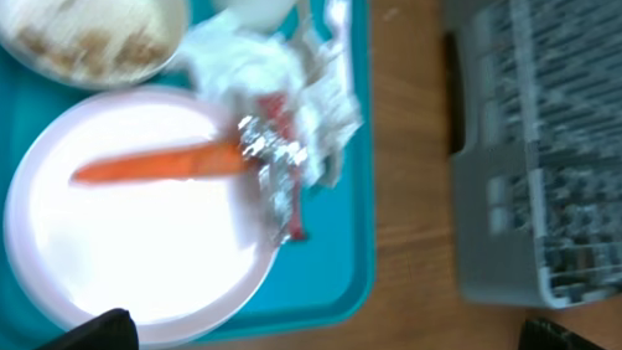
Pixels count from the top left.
What's the z-distance of pixel 31,106 from the camera? -> 28.5 centimetres
Check which of pixel 128,349 and pixel 177,9 is farther from the camera. -> pixel 177,9
Between pixel 177,9 and pixel 492,251, what's the distance? -> 37.3 centimetres
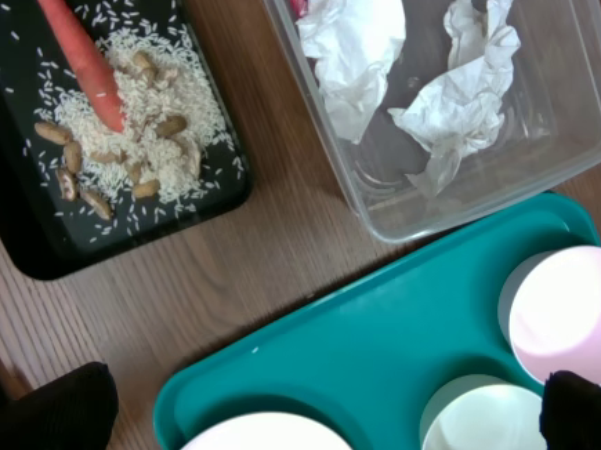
What's the z-distance of pixel 109,351 from the camera? -> 38.3 centimetres
Between pixel 246,358 and pixel 348,327, what's the distance? -> 9.1 centimetres
